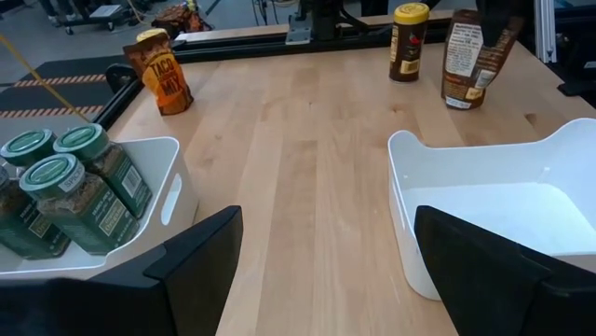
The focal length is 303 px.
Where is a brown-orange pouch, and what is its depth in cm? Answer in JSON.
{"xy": [471, 61], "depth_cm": 38.4}
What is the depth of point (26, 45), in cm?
369.1
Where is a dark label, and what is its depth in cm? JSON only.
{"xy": [408, 42], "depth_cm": 44.7}
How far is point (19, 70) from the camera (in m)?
3.163
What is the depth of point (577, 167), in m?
0.285
